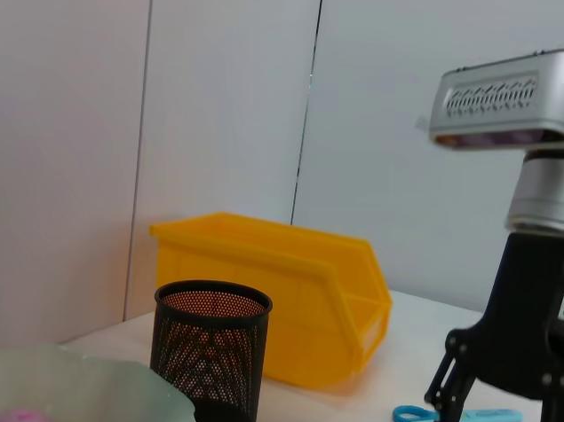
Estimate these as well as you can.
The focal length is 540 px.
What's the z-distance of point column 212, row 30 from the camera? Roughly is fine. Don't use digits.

sixty-three centimetres

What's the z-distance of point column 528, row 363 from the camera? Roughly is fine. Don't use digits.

twenty-seven centimetres

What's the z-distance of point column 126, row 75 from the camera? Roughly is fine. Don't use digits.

fifty-two centimetres

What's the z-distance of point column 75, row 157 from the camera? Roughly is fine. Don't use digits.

forty-eight centimetres

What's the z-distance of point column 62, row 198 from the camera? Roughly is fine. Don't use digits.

forty-eight centimetres

